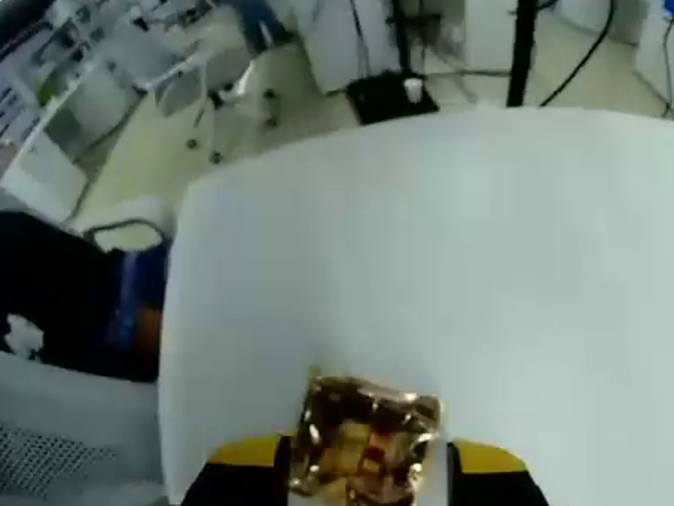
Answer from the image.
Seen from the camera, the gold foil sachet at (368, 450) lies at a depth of 11.4 centimetres.
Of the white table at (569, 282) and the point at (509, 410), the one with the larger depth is the white table at (569, 282).
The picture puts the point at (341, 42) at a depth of 129.5 centimetres.
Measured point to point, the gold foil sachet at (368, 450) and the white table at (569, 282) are 13.0 centimetres apart.
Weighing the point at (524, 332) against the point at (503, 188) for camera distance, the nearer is the point at (524, 332).
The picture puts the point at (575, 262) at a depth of 13.5 centimetres.
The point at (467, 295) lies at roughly 14.2 centimetres from the camera.
